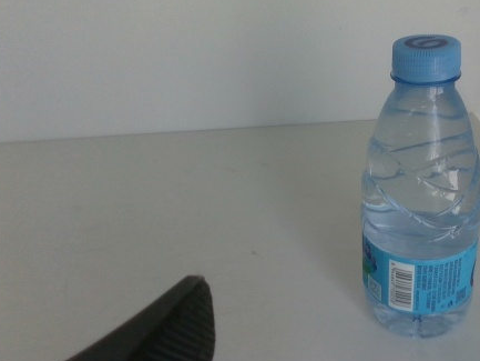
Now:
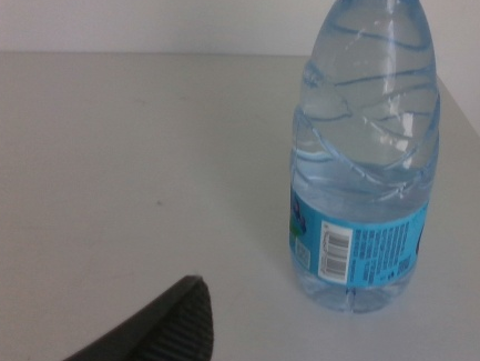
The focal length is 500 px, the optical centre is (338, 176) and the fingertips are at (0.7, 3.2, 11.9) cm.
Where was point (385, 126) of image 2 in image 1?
[435, 183]
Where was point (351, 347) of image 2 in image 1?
out of view
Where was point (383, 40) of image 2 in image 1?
[429, 115]
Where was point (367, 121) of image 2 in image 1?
[420, 179]
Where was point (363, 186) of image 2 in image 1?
[420, 230]
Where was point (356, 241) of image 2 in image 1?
[418, 275]
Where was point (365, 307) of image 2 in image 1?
[429, 332]
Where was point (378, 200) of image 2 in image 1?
[434, 241]
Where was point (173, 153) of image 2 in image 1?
[260, 211]
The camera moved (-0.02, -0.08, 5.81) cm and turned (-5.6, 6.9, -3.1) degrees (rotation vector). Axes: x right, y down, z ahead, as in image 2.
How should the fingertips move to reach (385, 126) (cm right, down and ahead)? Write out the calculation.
Match in image 1: (435, 183)
Lens distortion: small, but the parallax is too slight for a reliable depth
Depth by eye ~ 19.8 cm
Right of the camera = (x - centre x) * depth / focal length = (385 - 338) * 19.8 / 500 = 1.9 cm
Down from the camera = (y - centre y) * depth / focal length = (126 - 176) * 19.8 / 500 = -2.0 cm
From the fingertips = (right, down, depth) - fingertips = (1.9, -2.0, 19.8) - (0.7, 3.2, 11.9) = (1.2, -5.2, 7.9) cm
Between the fingers? no
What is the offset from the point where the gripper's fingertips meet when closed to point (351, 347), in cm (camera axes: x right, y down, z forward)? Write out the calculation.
Match in image 1: out of view, so can't triangulate
Depth by eye ~ 23.8 cm
Right of the camera = (x - centre x) * depth / focal length = (351 - 338) * 23.8 / 500 = 0.6 cm
Down from the camera = (y - centre y) * depth / focal length = (347 - 176) * 23.8 / 500 = 8.1 cm
From the fingertips = (right, down, depth) - fingertips = (0.6, 8.1, 23.8) - (0.7, 3.2, 11.9) = (-0.1, 4.9, 11.9) cm
Between the fingers? no
